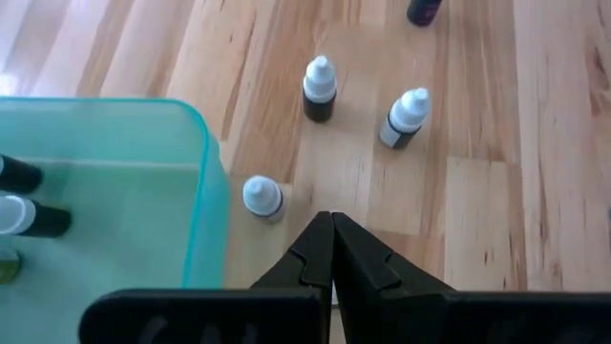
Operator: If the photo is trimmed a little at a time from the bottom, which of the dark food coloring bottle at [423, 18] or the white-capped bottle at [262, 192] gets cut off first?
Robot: the white-capped bottle
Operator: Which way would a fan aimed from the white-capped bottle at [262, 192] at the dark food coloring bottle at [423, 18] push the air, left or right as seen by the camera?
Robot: right
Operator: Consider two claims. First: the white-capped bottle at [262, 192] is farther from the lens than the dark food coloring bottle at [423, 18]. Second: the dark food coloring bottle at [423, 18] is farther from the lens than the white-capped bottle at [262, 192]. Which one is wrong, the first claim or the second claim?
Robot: the first claim
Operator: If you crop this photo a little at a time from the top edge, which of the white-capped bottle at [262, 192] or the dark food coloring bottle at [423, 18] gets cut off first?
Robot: the dark food coloring bottle
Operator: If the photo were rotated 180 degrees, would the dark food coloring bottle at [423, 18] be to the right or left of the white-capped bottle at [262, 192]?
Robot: left
